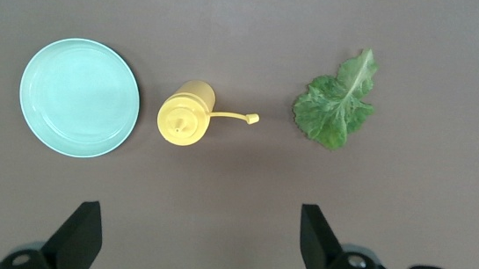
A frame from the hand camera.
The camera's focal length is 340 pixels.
> If I put my fingers on the right side of the yellow squeeze bottle near (183, 119), from the camera's view, are they between the yellow squeeze bottle near (183, 119) and the lettuce leaf?
yes
> If a box is put right beside the lettuce leaf on its left-hand side in the picture, is it horizontally closer to the yellow squeeze bottle near (183, 119) than the lettuce leaf is?
yes
